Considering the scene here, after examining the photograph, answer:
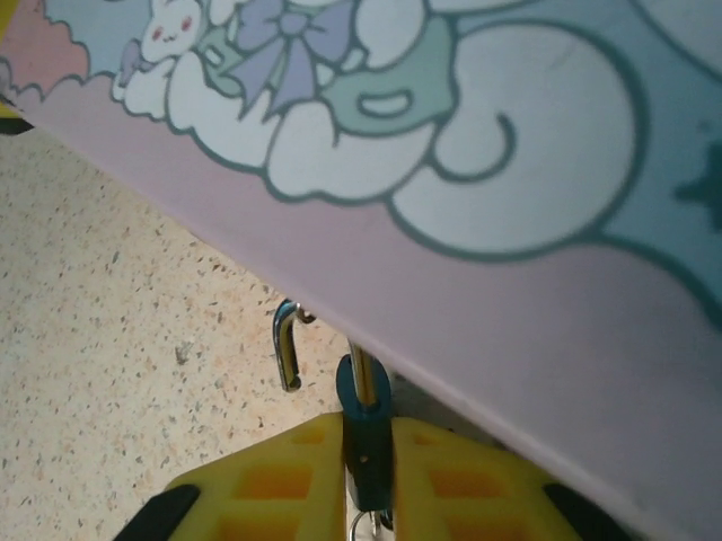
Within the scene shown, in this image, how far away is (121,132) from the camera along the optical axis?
6.8cm

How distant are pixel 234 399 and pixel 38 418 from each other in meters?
0.113

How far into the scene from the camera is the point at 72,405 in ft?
0.590

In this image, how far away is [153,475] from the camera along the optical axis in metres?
0.149

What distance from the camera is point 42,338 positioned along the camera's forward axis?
0.202 m

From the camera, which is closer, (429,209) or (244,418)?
(429,209)

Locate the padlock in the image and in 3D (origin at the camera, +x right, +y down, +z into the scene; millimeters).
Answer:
(363, 395), at (0, 24, 89)

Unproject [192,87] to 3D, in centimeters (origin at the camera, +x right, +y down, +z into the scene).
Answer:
(-2.4, -2.6, 6.1)

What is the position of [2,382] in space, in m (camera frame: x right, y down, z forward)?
(-0.173, 0.052, 0.210)

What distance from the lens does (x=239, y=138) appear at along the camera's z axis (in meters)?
0.055

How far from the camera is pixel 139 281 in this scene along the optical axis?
0.177m

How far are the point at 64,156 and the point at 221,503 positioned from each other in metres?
0.240

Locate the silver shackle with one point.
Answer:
[290,344]

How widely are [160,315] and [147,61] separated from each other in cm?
11.8

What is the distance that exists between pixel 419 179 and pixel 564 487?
5.0 cm

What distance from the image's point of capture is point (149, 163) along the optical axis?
2.45 inches

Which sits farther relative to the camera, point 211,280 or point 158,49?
point 211,280

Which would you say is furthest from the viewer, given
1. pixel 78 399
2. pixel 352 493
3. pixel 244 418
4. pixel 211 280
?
pixel 78 399

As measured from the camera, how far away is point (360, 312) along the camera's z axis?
0.145 ft
